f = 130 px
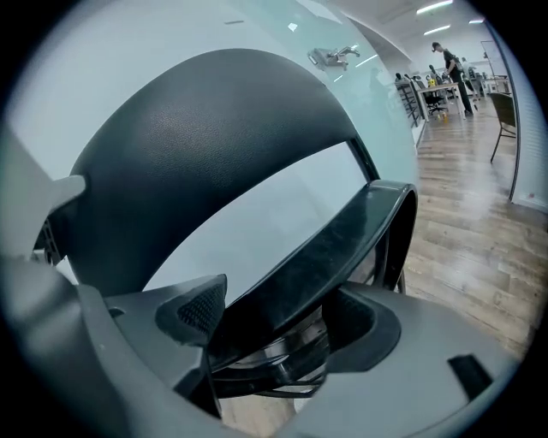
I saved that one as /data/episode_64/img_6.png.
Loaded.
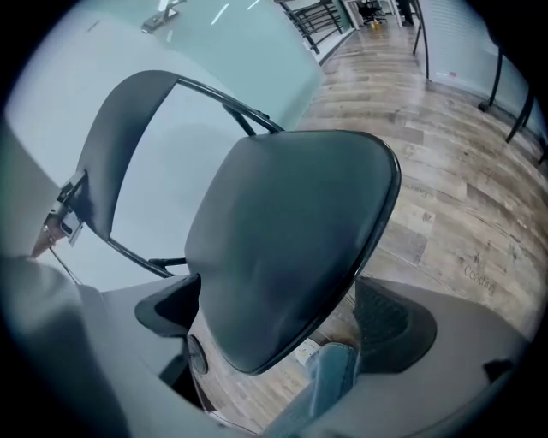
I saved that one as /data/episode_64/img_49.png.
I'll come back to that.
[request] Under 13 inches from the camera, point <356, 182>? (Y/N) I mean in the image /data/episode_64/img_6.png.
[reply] N
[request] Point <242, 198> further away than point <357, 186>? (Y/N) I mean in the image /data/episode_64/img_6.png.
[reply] N
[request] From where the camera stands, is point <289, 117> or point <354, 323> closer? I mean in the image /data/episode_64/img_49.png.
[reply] point <354, 323>
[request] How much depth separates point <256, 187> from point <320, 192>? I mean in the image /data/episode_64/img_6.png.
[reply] It's 3 inches deeper.
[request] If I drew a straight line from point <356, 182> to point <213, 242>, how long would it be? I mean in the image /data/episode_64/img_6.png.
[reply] roughly 24 inches
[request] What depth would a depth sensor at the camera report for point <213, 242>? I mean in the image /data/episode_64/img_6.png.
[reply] Around 14 inches.
